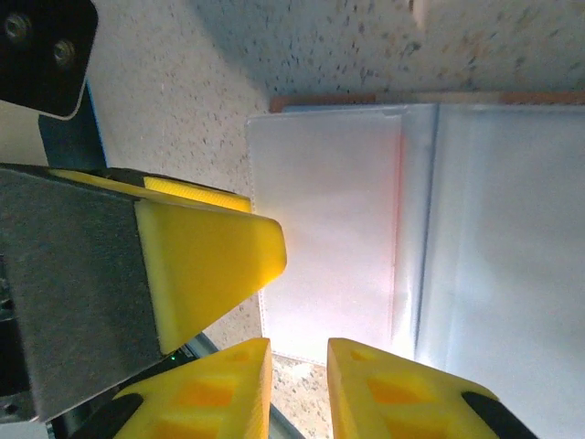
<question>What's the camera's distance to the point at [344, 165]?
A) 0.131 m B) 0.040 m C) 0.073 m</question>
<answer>A</answer>
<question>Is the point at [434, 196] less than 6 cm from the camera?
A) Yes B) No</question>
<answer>B</answer>
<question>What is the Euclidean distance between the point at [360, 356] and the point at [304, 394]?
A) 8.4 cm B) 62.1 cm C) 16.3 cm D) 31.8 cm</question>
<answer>C</answer>
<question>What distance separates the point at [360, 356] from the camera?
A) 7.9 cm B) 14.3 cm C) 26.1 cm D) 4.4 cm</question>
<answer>A</answer>
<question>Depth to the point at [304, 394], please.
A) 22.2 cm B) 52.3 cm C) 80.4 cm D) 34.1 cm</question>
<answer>A</answer>
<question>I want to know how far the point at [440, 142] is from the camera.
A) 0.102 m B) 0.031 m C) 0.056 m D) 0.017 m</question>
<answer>A</answer>
